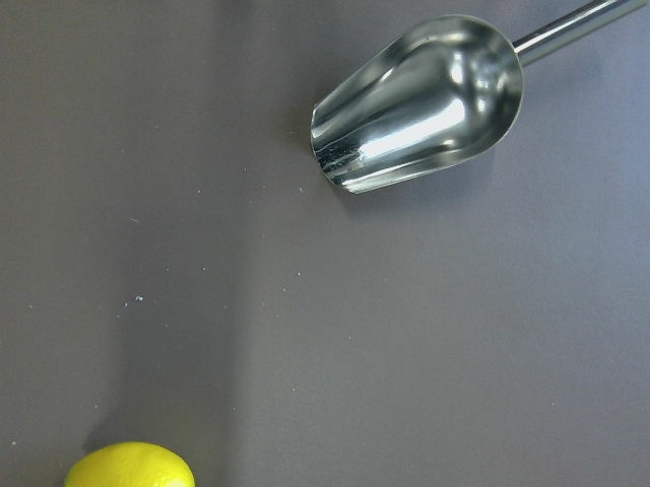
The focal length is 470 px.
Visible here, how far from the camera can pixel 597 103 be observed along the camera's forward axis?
356 millimetres

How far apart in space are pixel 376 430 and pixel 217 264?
0.172 meters

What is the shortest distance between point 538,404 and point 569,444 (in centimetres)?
4.0

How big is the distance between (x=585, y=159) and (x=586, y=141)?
0.014m

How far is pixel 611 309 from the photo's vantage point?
0.358 metres

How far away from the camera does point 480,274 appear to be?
0.355 meters

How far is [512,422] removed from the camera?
0.357 metres

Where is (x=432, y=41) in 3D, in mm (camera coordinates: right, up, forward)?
(72, 137, 319)

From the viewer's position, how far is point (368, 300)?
1.155 ft

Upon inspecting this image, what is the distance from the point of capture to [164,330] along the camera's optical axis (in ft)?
1.139

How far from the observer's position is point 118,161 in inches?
13.56

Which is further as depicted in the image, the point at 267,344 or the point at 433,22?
the point at 267,344

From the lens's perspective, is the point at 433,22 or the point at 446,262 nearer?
the point at 433,22

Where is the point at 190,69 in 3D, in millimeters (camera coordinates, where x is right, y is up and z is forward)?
(-100, 127, 346)

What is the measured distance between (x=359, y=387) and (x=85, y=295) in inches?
8.38

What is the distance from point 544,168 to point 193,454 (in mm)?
340

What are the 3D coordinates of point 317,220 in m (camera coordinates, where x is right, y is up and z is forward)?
(-0.007, 0.016, 0.350)

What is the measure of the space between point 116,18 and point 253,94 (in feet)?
0.375

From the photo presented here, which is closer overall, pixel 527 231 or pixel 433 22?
pixel 433 22

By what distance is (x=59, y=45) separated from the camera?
34.2 centimetres

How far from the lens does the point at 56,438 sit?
0.345 metres
